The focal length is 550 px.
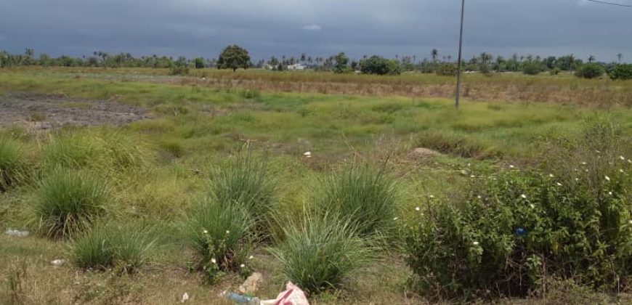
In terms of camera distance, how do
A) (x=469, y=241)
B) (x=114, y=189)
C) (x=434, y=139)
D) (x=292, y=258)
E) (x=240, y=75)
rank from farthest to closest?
1. (x=240, y=75)
2. (x=434, y=139)
3. (x=114, y=189)
4. (x=292, y=258)
5. (x=469, y=241)

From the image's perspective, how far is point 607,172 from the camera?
4512mm

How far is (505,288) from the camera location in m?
4.41

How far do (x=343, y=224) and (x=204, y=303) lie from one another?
78.2 inches

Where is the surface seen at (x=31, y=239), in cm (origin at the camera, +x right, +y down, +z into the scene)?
(-334, 102, 647)

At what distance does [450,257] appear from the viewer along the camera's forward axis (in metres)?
4.25

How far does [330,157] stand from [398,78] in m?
42.1

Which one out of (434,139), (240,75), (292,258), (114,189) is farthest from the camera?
(240,75)

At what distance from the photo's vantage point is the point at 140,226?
6.28m

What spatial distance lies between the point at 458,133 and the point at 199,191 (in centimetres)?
1080

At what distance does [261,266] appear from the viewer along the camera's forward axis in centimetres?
564

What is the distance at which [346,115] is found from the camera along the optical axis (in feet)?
76.7

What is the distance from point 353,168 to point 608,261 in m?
2.90

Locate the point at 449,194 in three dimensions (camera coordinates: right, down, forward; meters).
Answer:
(1.14, 0.36, 4.70)

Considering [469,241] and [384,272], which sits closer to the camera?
[469,241]

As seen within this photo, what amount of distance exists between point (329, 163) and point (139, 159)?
385 centimetres

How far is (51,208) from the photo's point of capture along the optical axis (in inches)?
272

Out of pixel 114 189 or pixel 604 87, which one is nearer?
pixel 114 189

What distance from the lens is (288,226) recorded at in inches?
251

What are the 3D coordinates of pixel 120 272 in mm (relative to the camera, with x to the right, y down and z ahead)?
(-1778, 1096, 5020)

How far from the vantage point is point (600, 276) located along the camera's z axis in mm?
4258

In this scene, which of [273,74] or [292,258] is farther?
[273,74]

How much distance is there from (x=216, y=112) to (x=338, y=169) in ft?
65.2
